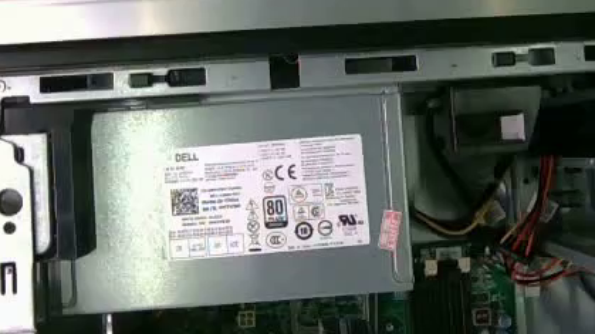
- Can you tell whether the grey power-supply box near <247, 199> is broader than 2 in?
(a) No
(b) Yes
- b
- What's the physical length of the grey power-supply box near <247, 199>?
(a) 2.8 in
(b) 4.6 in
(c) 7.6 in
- b
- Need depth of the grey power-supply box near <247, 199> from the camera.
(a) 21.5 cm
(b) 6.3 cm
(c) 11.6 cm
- a
